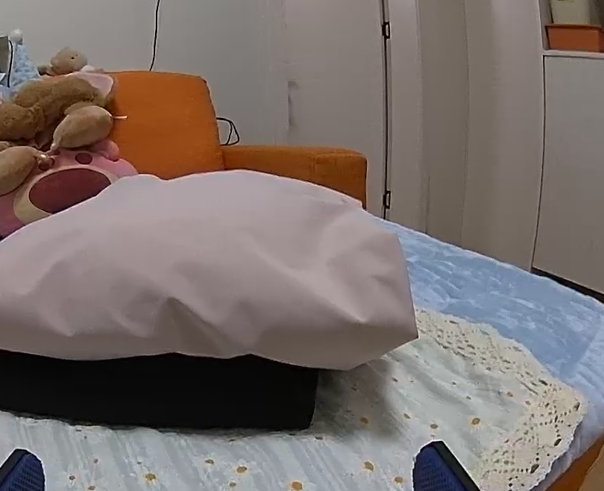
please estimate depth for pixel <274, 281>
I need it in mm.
242
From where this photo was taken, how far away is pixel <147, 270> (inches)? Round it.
9
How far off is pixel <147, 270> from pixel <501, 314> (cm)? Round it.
34
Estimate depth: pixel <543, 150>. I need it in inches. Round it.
61
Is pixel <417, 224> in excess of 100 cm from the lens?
yes
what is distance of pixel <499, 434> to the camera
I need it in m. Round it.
0.26
